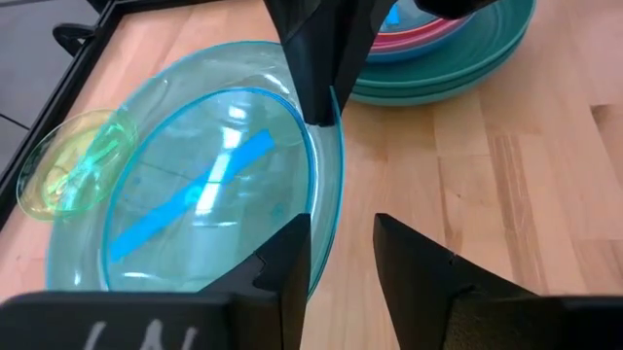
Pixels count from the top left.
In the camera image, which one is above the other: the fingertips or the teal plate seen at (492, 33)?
the teal plate seen at (492, 33)

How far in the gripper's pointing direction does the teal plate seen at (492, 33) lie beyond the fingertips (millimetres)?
238 millimetres

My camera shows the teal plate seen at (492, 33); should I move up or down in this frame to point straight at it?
up

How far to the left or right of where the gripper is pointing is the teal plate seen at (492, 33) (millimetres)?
162 millimetres right

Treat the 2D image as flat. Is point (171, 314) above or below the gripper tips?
below

